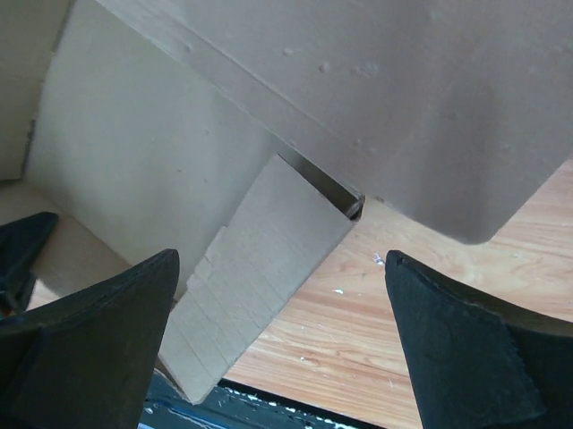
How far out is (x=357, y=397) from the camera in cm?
30.4

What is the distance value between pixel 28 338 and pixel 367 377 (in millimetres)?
281

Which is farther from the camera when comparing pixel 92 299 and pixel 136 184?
pixel 136 184

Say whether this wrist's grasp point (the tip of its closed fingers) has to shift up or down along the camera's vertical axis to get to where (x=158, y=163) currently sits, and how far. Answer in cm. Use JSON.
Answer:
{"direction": "up", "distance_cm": 5.8}

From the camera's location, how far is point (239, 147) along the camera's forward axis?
0.242 meters

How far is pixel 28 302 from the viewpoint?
27.2 cm

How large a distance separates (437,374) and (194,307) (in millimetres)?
161

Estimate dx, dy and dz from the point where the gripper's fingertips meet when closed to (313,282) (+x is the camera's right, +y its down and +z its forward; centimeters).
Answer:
(3.0, 3.6, 12.7)

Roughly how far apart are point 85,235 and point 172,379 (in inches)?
5.97

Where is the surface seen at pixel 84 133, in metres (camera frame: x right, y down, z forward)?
(-0.164, -0.065, 0.283)

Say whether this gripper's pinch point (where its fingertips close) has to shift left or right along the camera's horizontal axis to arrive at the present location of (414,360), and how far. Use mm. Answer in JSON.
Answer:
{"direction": "right", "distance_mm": 51}

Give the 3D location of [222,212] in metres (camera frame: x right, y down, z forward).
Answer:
(-0.046, 0.000, 0.261)

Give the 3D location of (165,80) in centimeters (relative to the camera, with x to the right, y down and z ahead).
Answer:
(-8.5, -9.4, 24.7)

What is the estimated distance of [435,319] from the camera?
10.2 centimetres

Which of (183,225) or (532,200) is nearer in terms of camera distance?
(532,200)

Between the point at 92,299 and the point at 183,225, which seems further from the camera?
the point at 183,225

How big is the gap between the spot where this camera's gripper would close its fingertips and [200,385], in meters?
0.133

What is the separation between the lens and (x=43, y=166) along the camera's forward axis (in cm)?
30.8

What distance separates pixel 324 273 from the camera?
0.881 ft

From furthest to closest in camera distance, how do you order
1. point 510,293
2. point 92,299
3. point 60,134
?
point 60,134 > point 510,293 > point 92,299

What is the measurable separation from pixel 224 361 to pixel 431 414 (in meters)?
0.144

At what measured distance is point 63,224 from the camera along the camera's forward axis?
0.996 ft

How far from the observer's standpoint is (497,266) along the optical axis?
21.7cm

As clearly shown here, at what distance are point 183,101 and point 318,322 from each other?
0.663ft

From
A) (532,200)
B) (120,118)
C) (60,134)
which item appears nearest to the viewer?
(532,200)

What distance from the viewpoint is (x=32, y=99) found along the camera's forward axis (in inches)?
11.10
